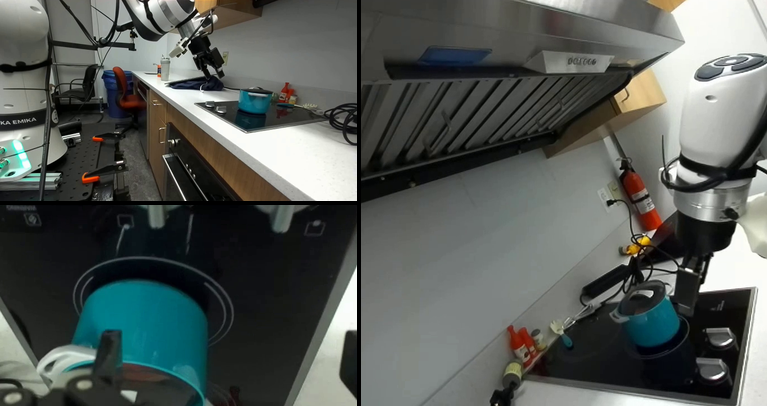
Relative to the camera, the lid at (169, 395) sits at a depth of 32.3 cm.
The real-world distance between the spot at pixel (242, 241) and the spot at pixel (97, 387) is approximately 19.3 cm.
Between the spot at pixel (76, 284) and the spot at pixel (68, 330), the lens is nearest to the spot at pixel (76, 284).
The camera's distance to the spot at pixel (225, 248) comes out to 29.0 cm.
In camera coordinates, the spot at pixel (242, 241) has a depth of 28.2 cm.
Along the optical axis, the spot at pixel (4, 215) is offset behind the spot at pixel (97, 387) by 17.0 cm.
